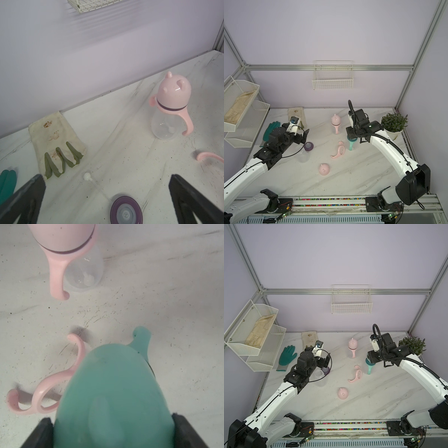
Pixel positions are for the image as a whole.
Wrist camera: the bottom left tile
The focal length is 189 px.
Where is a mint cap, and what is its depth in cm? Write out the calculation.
Pixel: (108, 376)
Endpoints: (57, 409), (168, 409)
Size in pixels = 168 − 57 = 111 px
True size ≈ 5.4 cm
Depth = focal length × true size / size in pixels = 189 × 5.4 / 111 = 9.2 cm
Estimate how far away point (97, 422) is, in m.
0.078
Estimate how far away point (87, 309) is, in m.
0.319
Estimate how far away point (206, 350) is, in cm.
30.9
